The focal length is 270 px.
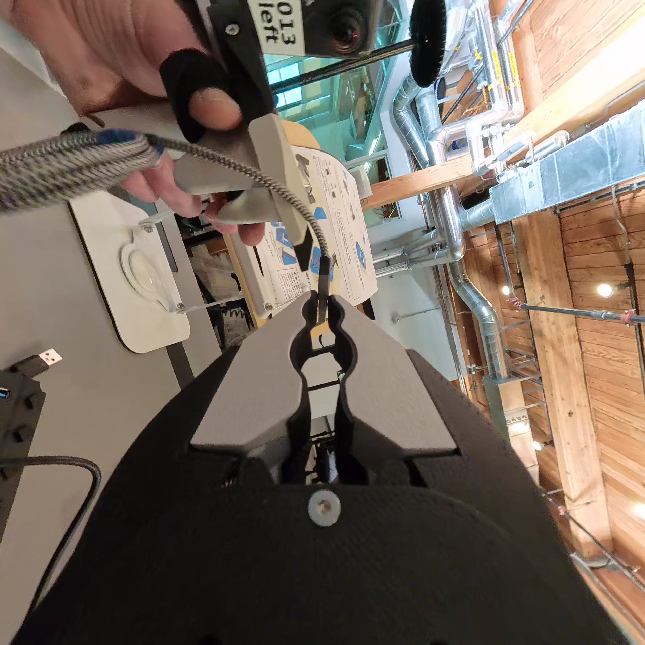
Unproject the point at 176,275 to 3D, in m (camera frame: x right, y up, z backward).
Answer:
(-0.274, 0.087, -0.507)

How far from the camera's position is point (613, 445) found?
2814 millimetres

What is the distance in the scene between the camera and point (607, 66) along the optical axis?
1.539 m

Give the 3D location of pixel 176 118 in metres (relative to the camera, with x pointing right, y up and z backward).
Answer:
(-0.072, 0.100, -0.132)

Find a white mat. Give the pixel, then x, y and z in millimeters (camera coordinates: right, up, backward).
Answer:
[104, 251], at (-274, 90, -341)

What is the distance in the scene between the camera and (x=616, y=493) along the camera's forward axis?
9.667 feet

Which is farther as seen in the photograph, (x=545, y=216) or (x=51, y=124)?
(x=545, y=216)

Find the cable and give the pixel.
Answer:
(226, 164)

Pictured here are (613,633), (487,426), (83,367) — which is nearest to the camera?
(613,633)

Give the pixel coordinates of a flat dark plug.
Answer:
(324, 283)

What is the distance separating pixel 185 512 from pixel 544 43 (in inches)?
156.10

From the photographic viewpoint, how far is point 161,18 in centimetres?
12.9

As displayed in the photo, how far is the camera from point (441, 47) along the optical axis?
1375 millimetres

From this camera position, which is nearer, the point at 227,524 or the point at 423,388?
the point at 227,524

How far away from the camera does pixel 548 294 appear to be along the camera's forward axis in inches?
109.91

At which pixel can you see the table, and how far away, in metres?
(70, 384), 0.255 metres

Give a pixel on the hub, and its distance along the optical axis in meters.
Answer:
(17, 412), 0.184 meters

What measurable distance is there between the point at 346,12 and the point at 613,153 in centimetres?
203.1

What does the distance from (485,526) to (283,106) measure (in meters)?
6.062

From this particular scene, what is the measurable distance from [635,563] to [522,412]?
76.01 inches

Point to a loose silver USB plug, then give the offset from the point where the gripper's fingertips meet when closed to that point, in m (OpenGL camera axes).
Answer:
(48, 357), offset (-0.235, -0.045, -0.080)

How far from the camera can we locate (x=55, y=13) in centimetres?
13.4

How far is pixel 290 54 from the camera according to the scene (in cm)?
18.8
